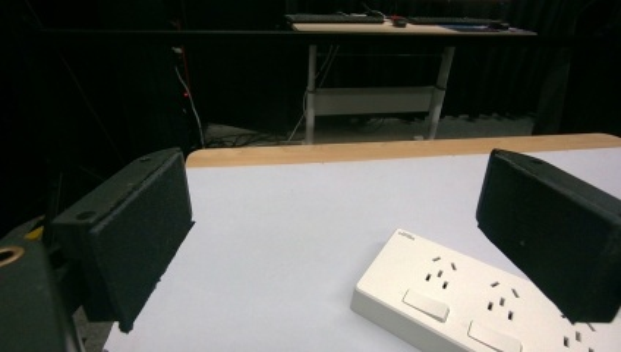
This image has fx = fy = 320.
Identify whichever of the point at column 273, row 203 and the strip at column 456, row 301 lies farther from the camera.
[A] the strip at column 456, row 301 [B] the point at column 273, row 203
B
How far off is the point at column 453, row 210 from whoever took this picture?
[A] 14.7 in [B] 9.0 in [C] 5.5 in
A
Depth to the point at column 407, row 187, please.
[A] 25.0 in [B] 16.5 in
B
